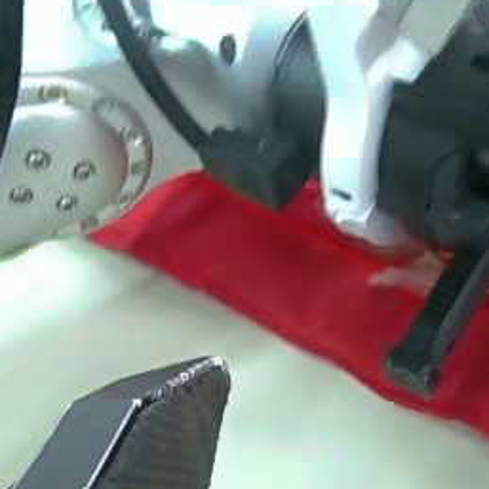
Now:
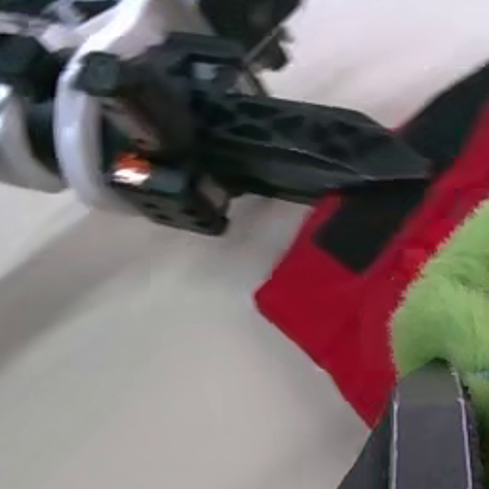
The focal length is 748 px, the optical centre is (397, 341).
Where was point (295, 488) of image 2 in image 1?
[174, 316]
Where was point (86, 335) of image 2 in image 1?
out of view
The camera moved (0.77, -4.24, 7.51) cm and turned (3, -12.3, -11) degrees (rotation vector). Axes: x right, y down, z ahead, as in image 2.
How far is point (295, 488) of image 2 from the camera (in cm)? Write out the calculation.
In image 1: (174, 316)
Lens distortion: small
Without the rotation = (174, 316) rotated by (-3, 12.3, 11) degrees = (345, 330)
Parallax in y = 330 − 488 = -158 px
Pixels from centre = 330 − 341 = -11 px
Depth = (focal length × move down − pixels from centre × move ahead) / parallax = (748 × (-4.24) − (-11) × 7.51) / (-158) = (-3171.52 − (-82.61)) / (-158) = -3088.91 / (-158) = 19.6 cm
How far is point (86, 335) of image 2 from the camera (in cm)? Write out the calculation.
In image 1: out of view, so can't triangulate
Depth by eye ≈ 28.0 cm
